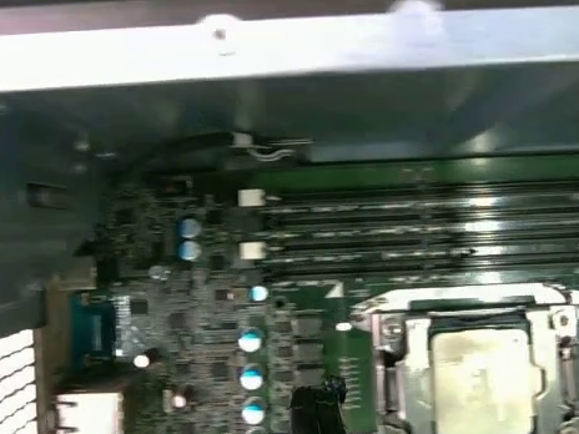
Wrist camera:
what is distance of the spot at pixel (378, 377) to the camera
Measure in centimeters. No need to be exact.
20 centimeters, roughly.
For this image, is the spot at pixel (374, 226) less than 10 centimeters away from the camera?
no
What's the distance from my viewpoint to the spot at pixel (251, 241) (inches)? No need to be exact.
It's roughly 8 inches from the lens.
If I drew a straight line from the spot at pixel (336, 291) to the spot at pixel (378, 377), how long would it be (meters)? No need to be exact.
I get 0.04 meters.
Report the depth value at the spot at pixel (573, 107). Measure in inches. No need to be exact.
5 inches, roughly.
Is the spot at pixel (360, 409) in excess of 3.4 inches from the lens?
yes
